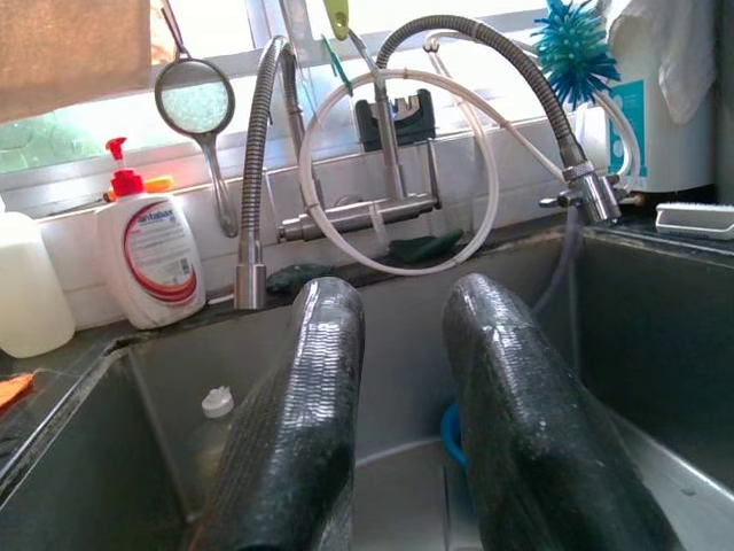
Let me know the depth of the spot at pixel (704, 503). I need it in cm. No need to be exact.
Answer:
Looks like 41 cm.
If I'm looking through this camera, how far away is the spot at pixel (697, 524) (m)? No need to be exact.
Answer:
The camera is 0.40 m from the spot at pixel (697, 524).
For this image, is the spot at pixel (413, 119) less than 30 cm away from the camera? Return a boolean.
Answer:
False
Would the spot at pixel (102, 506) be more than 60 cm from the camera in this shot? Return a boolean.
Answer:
False
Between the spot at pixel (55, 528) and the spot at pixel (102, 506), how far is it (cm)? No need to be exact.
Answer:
approx 6 cm
